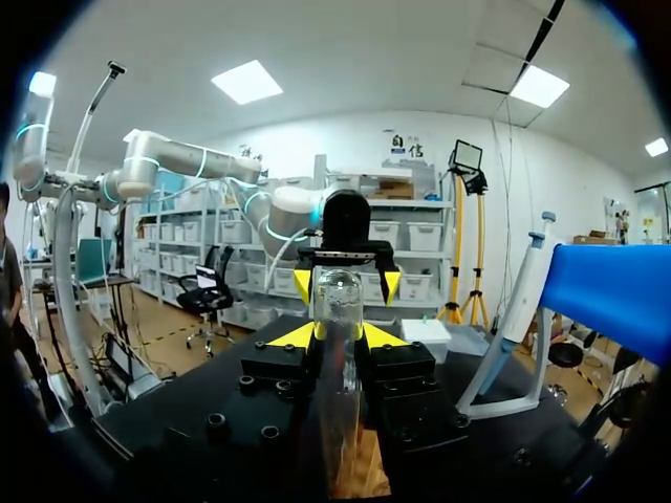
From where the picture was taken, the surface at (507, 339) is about 0.17 m away.
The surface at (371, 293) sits 1.77 m from the camera.
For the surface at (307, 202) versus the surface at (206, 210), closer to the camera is the surface at (307, 202).
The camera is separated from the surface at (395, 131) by 2.25 m.
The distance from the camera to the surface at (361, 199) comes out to 0.30 m.
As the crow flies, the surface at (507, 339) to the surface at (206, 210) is 2.68 m.
